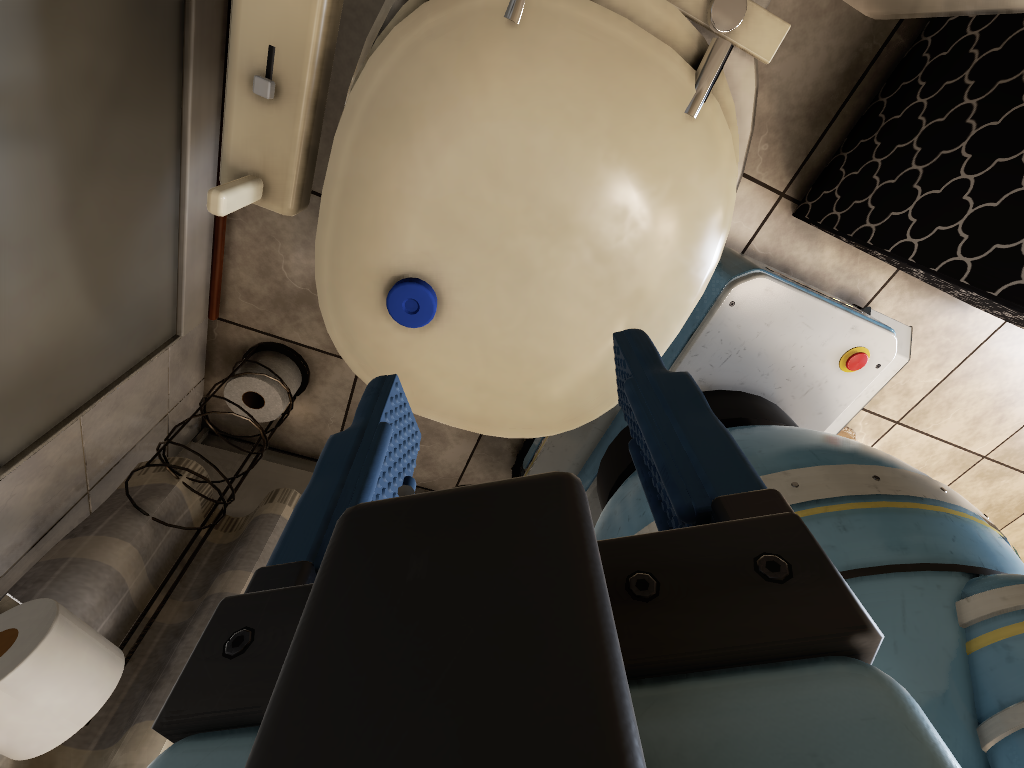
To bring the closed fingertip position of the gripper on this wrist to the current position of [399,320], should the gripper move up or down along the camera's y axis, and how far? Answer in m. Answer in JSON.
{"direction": "up", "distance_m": 0.060}

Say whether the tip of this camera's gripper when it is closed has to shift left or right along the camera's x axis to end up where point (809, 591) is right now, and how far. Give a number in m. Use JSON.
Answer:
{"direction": "right", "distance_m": 0.039}

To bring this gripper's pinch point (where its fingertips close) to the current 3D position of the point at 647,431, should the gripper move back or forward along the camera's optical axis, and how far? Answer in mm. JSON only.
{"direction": "back", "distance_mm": 51}

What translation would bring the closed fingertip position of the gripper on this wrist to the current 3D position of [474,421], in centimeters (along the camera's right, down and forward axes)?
(-4.1, 4.1, 35.2)

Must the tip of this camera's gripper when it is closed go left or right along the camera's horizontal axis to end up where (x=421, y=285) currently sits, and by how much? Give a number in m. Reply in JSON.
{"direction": "left", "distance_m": 0.080}

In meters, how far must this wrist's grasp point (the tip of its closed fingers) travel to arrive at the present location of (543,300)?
0.285

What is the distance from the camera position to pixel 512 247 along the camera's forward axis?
403mm

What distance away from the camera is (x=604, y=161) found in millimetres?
368

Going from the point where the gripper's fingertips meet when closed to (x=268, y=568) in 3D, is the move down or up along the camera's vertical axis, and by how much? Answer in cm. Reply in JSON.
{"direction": "down", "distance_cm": 3.6}

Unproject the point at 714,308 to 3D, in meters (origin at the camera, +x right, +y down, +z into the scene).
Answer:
(0.308, -0.115, 0.694)

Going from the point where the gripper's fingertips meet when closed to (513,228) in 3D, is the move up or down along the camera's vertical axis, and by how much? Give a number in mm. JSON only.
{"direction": "up", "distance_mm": 135}

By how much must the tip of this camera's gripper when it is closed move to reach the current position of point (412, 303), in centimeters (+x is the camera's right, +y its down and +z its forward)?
(-9.0, -7.4, 25.6)

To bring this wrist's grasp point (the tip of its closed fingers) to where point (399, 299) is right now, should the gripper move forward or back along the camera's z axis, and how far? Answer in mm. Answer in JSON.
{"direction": "forward", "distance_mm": 252}

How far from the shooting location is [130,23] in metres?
0.498

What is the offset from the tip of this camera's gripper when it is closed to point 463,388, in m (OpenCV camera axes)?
(-0.051, 0.004, 0.325)

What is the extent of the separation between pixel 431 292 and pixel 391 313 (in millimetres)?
42

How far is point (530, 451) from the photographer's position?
1.033 metres

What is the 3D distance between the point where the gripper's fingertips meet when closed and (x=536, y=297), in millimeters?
284

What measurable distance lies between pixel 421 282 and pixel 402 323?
0.042 meters

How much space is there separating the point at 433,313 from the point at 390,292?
42mm
